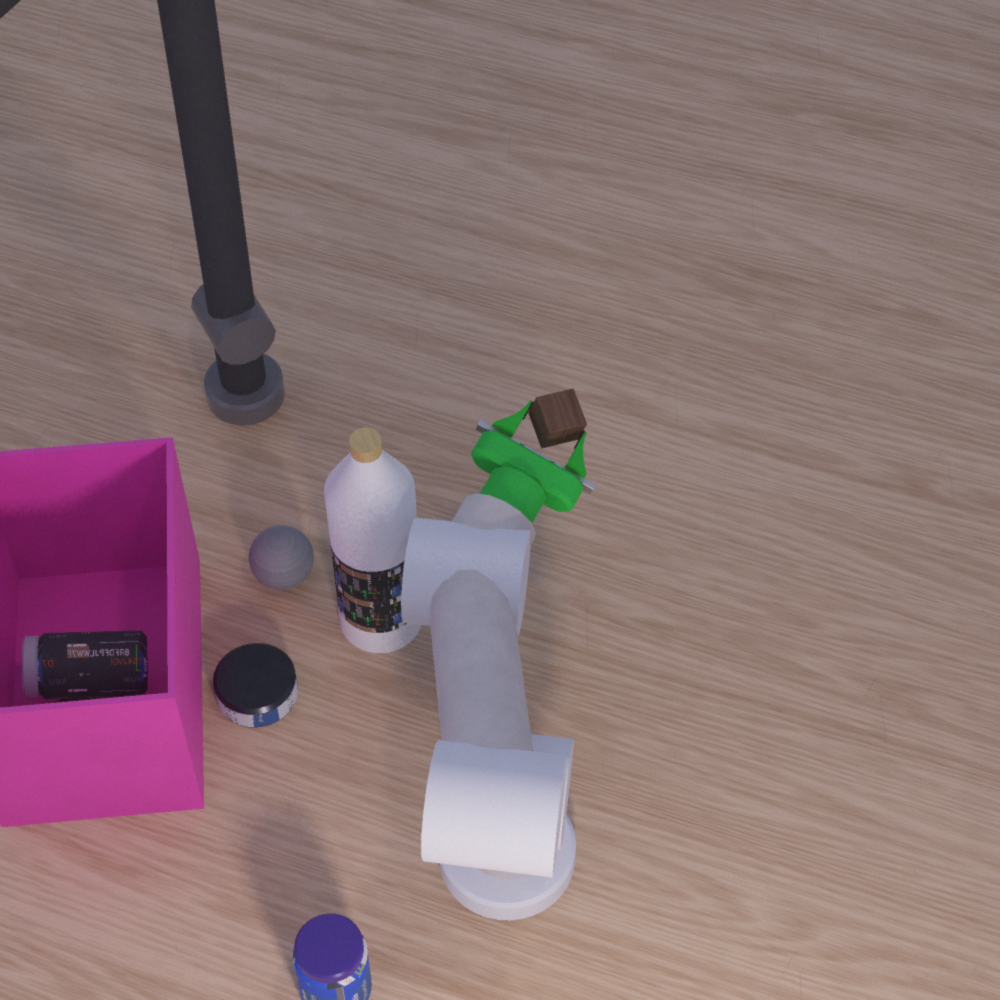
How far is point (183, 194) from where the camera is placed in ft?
8.03

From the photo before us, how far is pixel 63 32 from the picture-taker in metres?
2.62

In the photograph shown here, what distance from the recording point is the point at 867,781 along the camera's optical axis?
1.97m

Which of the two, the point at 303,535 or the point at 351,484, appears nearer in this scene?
the point at 351,484

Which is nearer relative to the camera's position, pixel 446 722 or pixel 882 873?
pixel 446 722

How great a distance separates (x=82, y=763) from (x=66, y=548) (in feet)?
0.99

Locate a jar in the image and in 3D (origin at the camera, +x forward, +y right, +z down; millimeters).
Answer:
[85,664], at (1942, -411, 163)

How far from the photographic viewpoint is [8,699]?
6.548ft

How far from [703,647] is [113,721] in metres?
0.63

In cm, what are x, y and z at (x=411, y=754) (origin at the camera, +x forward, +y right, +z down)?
(198.9, -9.0, 25.9)

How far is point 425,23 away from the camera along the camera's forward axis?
8.647ft

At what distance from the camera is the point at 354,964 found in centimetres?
175.1

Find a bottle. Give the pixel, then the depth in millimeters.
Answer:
(370, 542), 1892 millimeters

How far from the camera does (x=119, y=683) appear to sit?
6.402ft

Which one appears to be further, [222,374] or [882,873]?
[222,374]

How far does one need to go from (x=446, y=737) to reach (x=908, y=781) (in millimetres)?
544

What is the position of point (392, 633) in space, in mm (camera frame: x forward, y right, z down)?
(2032, -112, 139)

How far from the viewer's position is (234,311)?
210.2cm

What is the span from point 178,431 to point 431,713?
47.1cm
